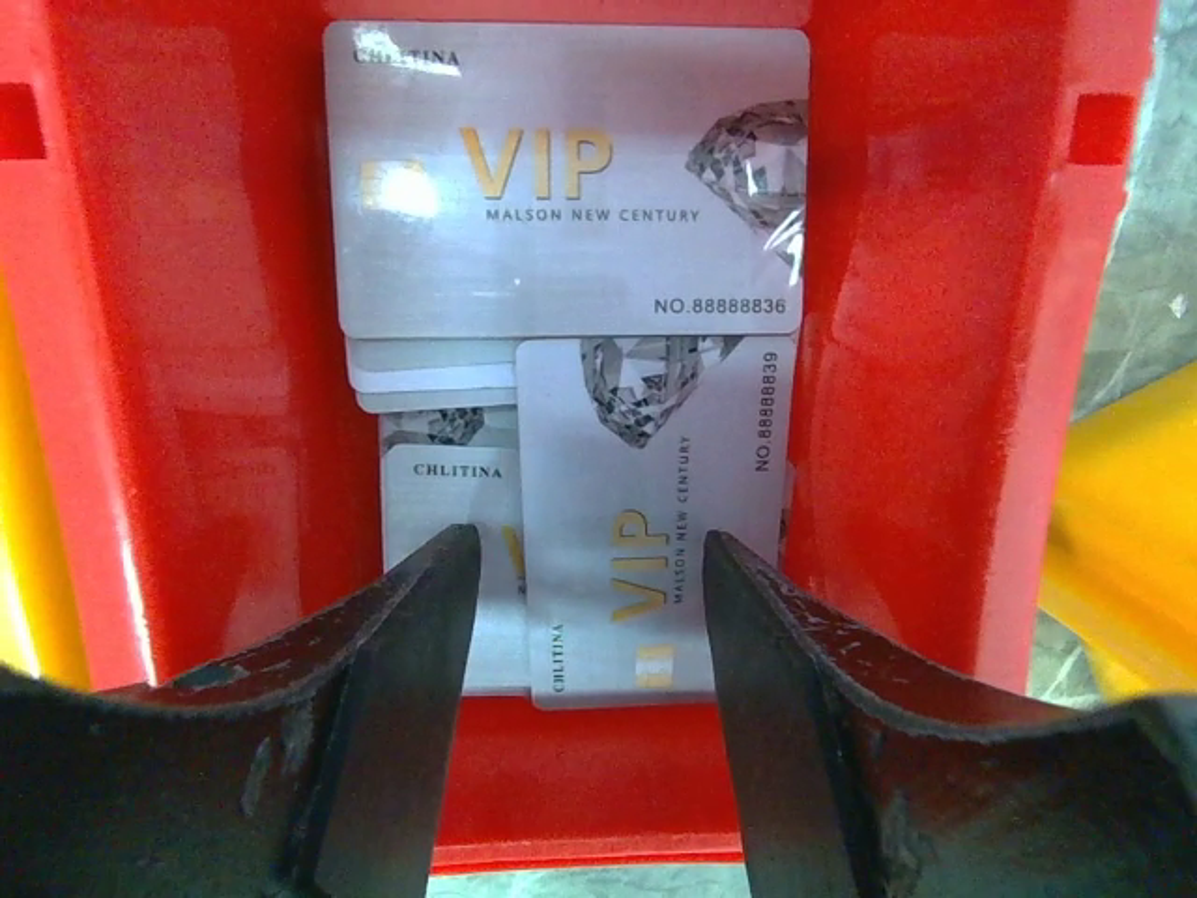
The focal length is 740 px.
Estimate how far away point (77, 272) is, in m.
0.078
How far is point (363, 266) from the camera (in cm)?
13.2
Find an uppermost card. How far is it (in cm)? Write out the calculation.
Pixel: (646, 507)
Opposite edges: (522, 524), (780, 518)
Apparent size = √((780 − 522)² + (524 − 518)²) = 258 px
True size ≈ 5.4 cm
Distance from the camera = focal length × true size / apparent size = 740 × 5.4 / 258 = 15.5 cm
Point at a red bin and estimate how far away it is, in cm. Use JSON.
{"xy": [208, 337], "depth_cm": 10.1}
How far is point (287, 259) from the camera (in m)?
0.125
